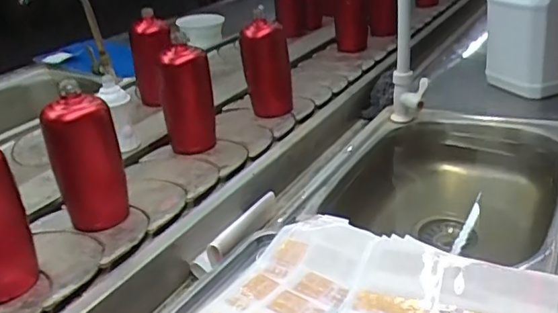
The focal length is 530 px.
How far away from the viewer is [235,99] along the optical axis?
1124mm

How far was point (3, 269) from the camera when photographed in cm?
57.5

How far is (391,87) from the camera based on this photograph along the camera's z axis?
41.86 inches

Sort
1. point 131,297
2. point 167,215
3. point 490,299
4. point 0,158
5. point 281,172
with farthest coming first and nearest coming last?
point 281,172 → point 167,215 → point 131,297 → point 0,158 → point 490,299

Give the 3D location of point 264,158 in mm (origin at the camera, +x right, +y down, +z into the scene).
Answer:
(-22, 4, 798)

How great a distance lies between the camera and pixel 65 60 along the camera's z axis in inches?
67.14

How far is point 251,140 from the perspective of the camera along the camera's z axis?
929mm

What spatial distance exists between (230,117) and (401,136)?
0.322 meters

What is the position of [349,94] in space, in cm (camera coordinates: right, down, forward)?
(13.6, -11.9, 102.0)

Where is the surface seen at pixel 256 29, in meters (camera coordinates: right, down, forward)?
(-0.043, -0.245, 1.021)

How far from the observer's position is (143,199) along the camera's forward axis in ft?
2.489

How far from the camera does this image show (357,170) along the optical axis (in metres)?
0.913

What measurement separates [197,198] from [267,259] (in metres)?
0.168

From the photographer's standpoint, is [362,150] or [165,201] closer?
[165,201]

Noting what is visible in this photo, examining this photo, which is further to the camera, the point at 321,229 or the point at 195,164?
the point at 195,164

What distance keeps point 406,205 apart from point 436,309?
0.507 metres

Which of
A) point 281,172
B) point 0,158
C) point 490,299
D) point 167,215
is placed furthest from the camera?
point 281,172

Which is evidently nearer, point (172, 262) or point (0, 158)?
point (0, 158)

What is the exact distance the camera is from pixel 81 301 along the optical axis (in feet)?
1.819

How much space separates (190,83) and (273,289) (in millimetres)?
406

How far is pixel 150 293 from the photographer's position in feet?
2.079

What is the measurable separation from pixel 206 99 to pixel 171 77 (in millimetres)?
69

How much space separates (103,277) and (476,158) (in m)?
0.667
